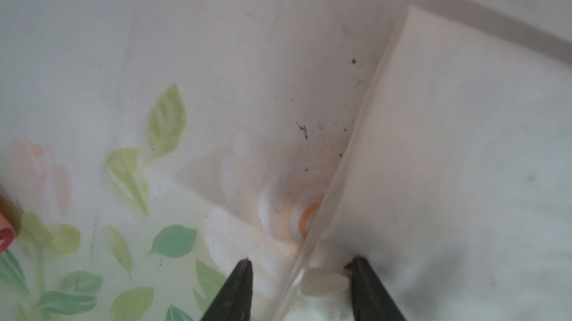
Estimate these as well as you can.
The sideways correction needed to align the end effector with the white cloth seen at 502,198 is 6 centimetres right.
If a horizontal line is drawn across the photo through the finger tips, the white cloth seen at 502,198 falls above it.
